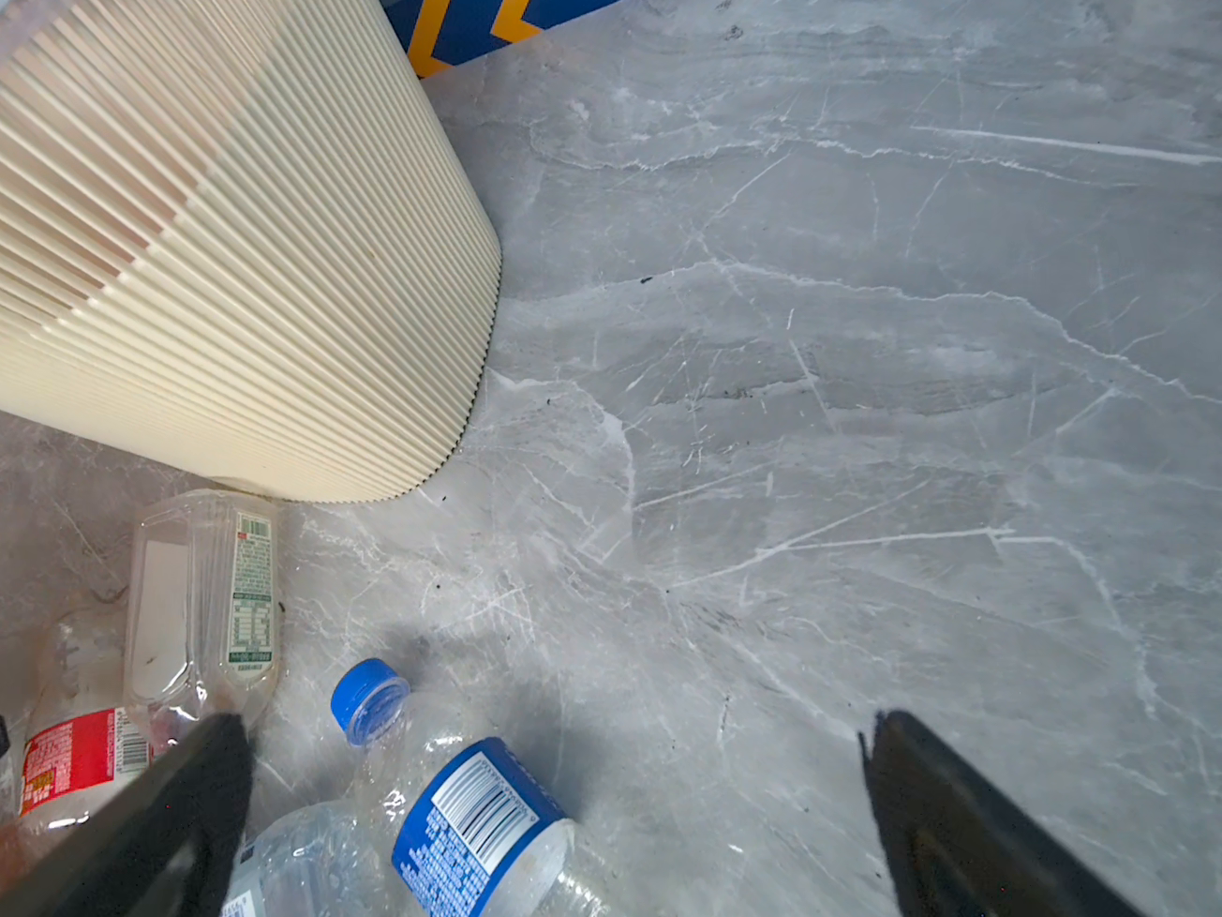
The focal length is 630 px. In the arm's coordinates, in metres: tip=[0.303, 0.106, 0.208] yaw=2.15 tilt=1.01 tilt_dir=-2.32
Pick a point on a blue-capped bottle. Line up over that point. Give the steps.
Blue-capped bottle: pixel (505, 879)
Going straight down, the gripper lands at: (724, 749)
Offset right in the image ≈ -0.070 m
Offset up in the image ≈ -0.036 m
Image right, in the arm's axes = (cos(yaw), sin(yaw)) = (cos(2.15), sin(2.15)) = (-0.547, 0.837)
Image up, in the arm's axes = (-sin(yaw), cos(yaw)) = (-0.837, -0.547)
Move = offset right · image right + offset up · image up = -0.070 · (-0.547, 0.837) + (-0.036) · (-0.837, -0.547) = (0.068, -0.039) m
Goal = tip + move = (0.303, 0.106) + (0.068, -0.039) = (0.371, 0.067) m
Distance to move = √(0.068² + (-0.039)²) = 0.078 m
Lined up already (within 0.02 m)? 0.078 ≥ 0.02, so no
